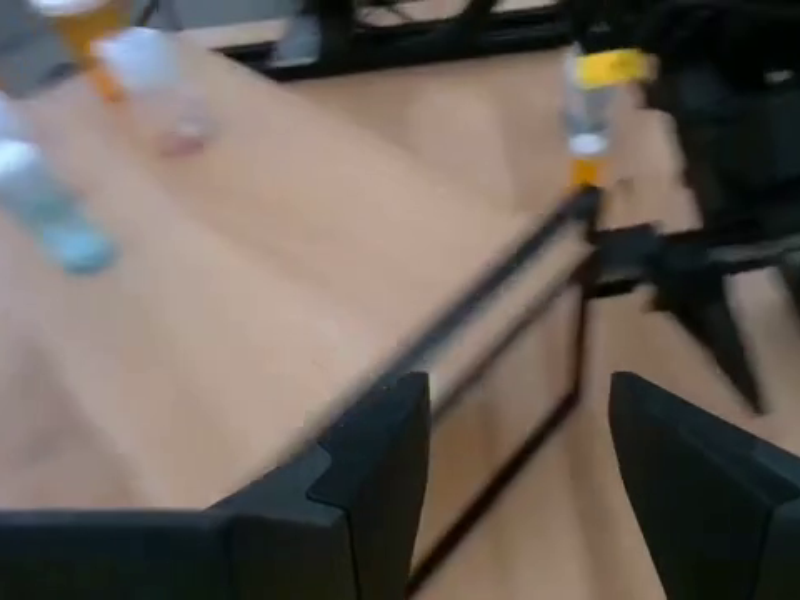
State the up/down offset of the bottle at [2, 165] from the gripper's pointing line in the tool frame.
up 3.4 cm

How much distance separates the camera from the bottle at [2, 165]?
~21.8 cm

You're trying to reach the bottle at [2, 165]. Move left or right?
left

